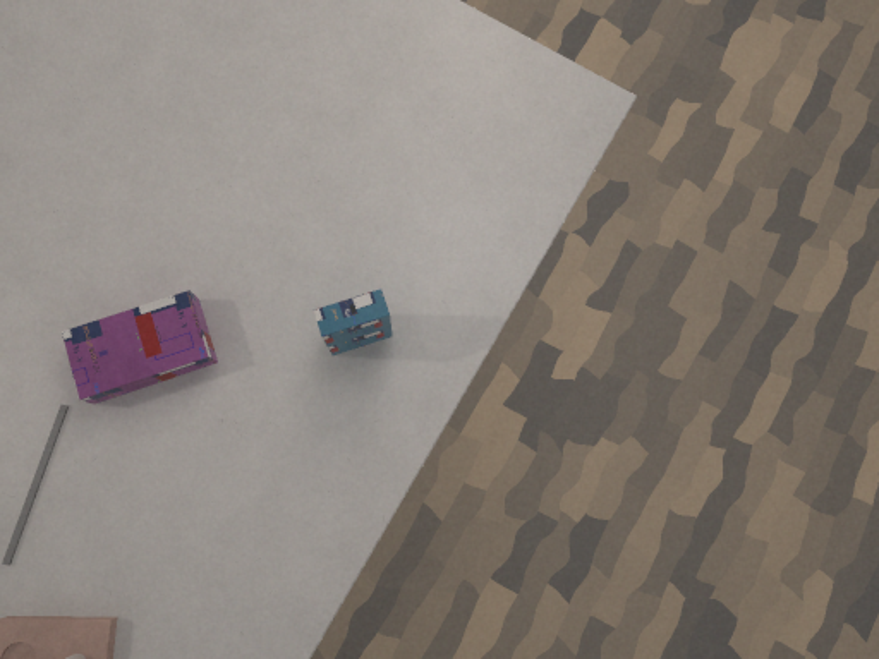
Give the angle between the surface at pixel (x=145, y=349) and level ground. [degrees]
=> 0 degrees
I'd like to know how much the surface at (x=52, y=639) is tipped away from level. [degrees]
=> 0 degrees
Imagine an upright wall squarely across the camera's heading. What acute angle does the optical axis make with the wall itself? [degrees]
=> 13 degrees
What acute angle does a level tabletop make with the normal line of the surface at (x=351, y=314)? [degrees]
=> 89 degrees
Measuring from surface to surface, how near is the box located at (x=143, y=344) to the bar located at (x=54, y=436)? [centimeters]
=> 3 centimetres
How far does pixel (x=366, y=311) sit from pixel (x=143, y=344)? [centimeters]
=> 28 centimetres
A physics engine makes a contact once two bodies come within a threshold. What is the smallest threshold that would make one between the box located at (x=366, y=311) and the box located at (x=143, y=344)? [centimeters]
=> 14 centimetres
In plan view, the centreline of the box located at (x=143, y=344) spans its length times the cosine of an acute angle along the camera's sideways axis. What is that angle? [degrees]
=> 20 degrees
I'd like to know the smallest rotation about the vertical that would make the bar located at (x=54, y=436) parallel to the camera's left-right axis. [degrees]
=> 76 degrees
